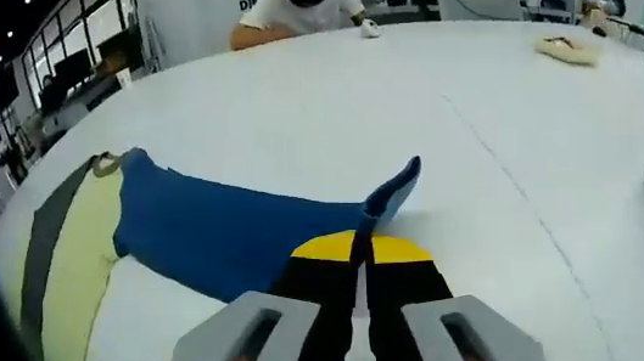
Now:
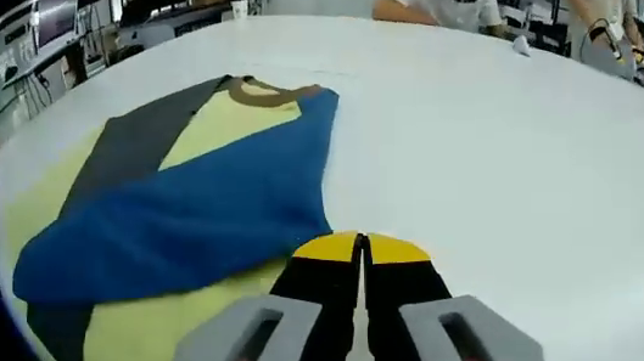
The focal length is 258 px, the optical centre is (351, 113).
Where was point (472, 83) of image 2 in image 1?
[273, 97]
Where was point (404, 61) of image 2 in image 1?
[224, 95]
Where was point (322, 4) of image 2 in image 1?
[213, 40]
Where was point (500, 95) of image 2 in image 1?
[295, 101]
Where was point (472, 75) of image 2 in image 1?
[280, 88]
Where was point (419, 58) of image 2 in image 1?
[239, 87]
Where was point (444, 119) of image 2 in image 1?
[217, 149]
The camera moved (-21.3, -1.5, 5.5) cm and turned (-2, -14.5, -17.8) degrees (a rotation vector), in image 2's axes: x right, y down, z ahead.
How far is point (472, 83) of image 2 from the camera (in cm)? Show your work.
In image 1: (273, 97)
Lens distortion: too large to triangulate
Depth by eye ≈ 40.2 cm
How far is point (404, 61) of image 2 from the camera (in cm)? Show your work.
In image 1: (224, 95)
Lens distortion: too large to triangulate
Depth by eye ≈ 48.2 cm
